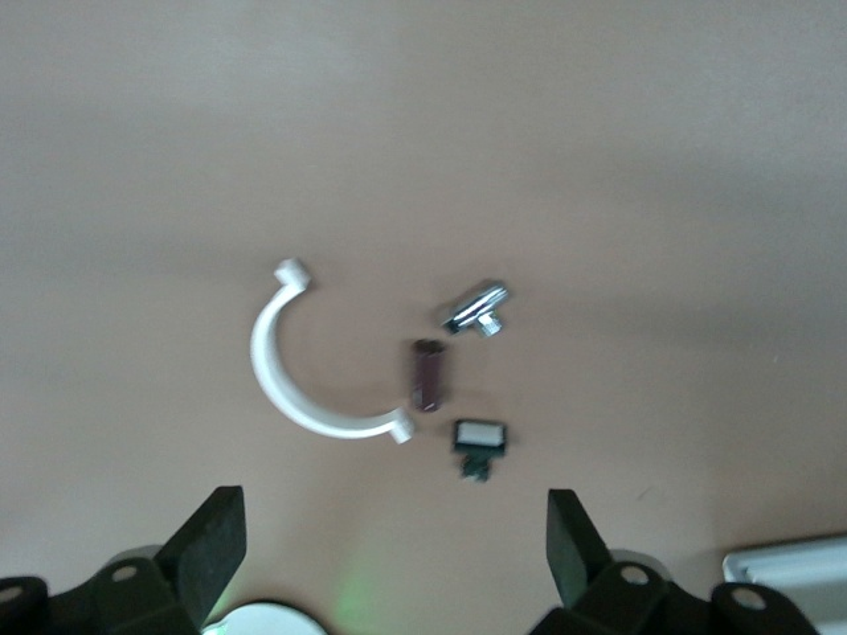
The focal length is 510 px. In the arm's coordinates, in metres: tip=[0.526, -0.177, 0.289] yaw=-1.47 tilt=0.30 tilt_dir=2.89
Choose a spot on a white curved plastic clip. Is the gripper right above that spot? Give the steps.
White curved plastic clip: pixel (274, 382)
Spot straight below the gripper: (451, 272)
Gap right in the image ≈ -0.165 m
Gap up in the image ≈ -0.105 m
Image right, in the arm's axes = (cos(yaw), sin(yaw)) = (cos(-1.47), sin(-1.47)) = (0.101, -0.995)
Image up, in the arm's axes = (-sin(yaw), cos(yaw)) = (0.995, 0.101)
Move = gap right × image right + gap up × image up = -0.165 × (0.101, -0.995) + (-0.105) × (0.995, 0.101) = (-0.121, 0.154) m
Goal = tip + move = (0.526, -0.177) + (-0.121, 0.154) = (0.405, -0.023) m
Length of the move = √((-0.121)² + 0.154²) = 0.196 m
Lined up (within 0.02 m)? 0.196 ≥ 0.02, so no
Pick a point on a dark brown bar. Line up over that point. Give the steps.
Dark brown bar: pixel (428, 375)
Spot straight below the gripper: (451, 272)
Gap right in the image ≈ -0.019 m
Gap up in the image ≈ -0.089 m
Image right, in the arm's axes = (cos(yaw), sin(yaw)) = (cos(-1.47), sin(-1.47)) = (0.101, -0.995)
Image up, in the arm's axes = (-sin(yaw), cos(yaw)) = (0.995, 0.101)
Move = gap right × image right + gap up × image up = -0.019 × (0.101, -0.995) + (-0.089) × (0.995, 0.101) = (-0.090, 0.010) m
Goal = tip + move = (0.526, -0.177) + (-0.090, 0.010) = (0.436, -0.167) m
Length of the move = √((-0.090)² + 0.010²) = 0.091 m
Already lined up (within 0.02 m)? 0.091 ≥ 0.02, so no
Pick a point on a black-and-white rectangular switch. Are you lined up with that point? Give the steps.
Black-and-white rectangular switch: pixel (479, 437)
Spot straight below the gripper: (451, 272)
Gap right in the image ≈ 0.028 m
Gap up in the image ≈ -0.153 m
Image right, in the arm's axes = (cos(yaw), sin(yaw)) = (cos(-1.47), sin(-1.47)) = (0.101, -0.995)
Image up, in the arm's axes = (-sin(yaw), cos(yaw)) = (0.995, 0.101)
Move = gap right × image right + gap up × image up = 0.028 × (0.101, -0.995) + (-0.153) × (0.995, 0.101) = (-0.149, -0.043) m
Goal = tip + move = (0.526, -0.177) + (-0.149, -0.043) = (0.377, -0.220) m
Length of the move = √((-0.149)² + (-0.043)²) = 0.155 m
Lined up (within 0.02 m)? 0.155 ≥ 0.02, so no
